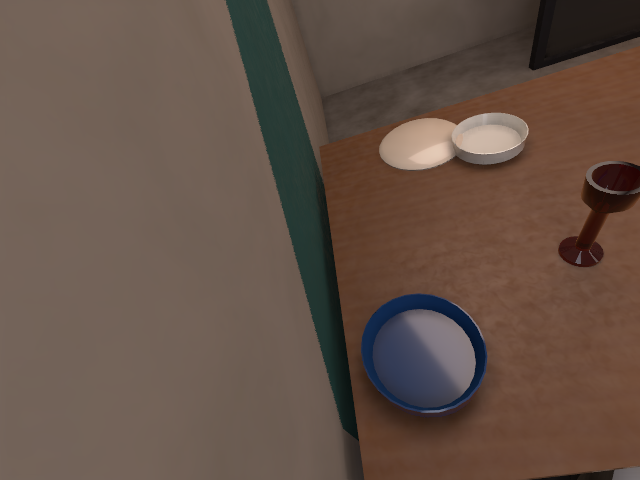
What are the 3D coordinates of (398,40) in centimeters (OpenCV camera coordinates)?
(83.7, -212.6, 342.5)

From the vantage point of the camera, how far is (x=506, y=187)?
112.7cm

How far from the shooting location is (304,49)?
123.88 inches

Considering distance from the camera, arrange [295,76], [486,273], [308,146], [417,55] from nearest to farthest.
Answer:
1. [486,273]
2. [308,146]
3. [295,76]
4. [417,55]

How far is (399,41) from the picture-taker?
3.43 m

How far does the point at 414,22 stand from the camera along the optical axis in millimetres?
3312

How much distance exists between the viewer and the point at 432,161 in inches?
50.88

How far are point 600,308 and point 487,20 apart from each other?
3.69 metres

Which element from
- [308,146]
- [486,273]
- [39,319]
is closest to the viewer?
[39,319]

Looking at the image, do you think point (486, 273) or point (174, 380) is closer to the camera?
point (174, 380)

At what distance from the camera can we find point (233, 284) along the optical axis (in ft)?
1.52

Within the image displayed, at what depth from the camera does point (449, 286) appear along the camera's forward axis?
0.96 m

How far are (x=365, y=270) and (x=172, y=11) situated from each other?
2.741 feet

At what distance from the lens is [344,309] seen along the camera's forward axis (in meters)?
1.01

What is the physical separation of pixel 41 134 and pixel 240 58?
0.69m

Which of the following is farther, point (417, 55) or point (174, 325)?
point (417, 55)

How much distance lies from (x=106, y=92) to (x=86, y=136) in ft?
0.22

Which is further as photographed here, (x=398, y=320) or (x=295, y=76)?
(x=295, y=76)

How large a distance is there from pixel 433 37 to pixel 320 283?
3521mm

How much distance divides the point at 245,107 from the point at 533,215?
92.8 centimetres

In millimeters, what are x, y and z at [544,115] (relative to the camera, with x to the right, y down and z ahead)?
(905, -502, 1296)

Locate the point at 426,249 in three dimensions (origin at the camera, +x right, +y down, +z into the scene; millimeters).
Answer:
(353, 31, 1065)

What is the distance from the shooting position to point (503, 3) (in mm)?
3248
